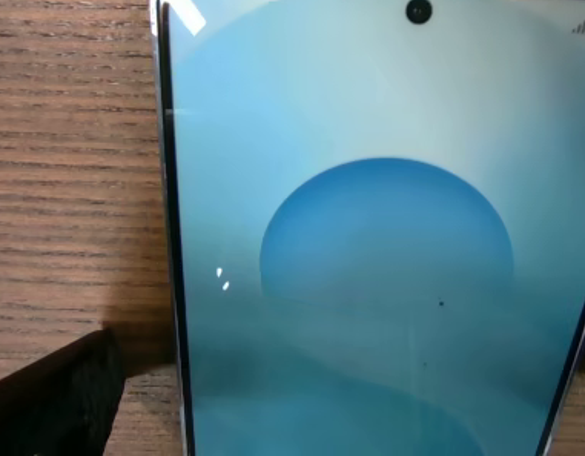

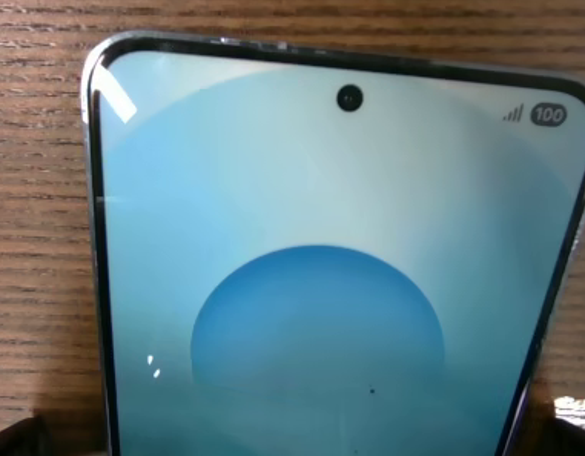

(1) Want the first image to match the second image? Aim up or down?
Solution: Up.
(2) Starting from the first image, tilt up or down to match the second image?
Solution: Up.
